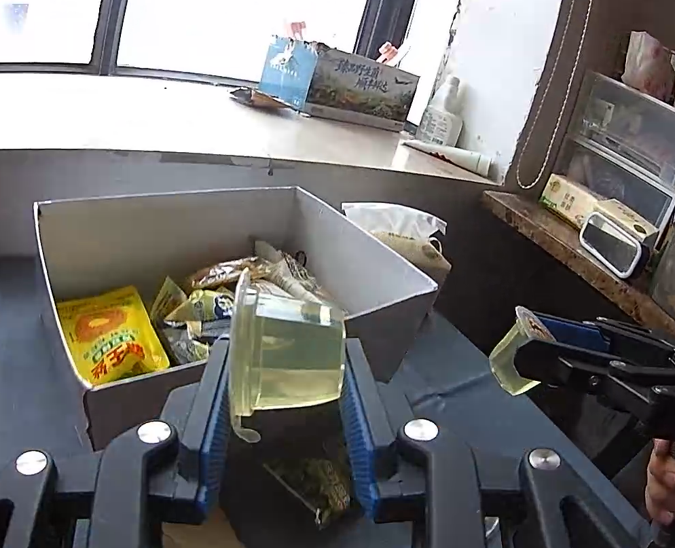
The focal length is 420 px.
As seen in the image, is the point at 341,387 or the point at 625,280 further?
the point at 625,280

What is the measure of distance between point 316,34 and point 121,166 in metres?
0.846

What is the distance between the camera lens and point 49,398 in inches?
10.31

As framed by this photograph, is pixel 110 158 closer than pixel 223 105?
Yes

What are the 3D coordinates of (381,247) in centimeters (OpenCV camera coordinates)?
(4.2, -2.5, 39.8)

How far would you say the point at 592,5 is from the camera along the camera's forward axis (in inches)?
24.86

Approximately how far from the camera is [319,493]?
0.248 metres

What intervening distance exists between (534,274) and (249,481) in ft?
3.713

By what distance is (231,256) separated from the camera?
0.445 m

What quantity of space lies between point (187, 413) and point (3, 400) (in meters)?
0.277

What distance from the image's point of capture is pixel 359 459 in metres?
0.083

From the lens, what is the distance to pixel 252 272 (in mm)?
396

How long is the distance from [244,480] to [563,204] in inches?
32.12

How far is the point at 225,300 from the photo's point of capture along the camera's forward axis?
1.115 feet

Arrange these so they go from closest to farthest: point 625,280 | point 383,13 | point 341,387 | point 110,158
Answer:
point 341,387 → point 110,158 → point 625,280 → point 383,13

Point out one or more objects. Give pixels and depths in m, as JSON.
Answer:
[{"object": "white snack box", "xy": [363, 248], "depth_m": 0.413}]

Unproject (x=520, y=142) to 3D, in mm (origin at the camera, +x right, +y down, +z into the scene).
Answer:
(396, -268, 797)

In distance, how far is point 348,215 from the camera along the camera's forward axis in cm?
50.6
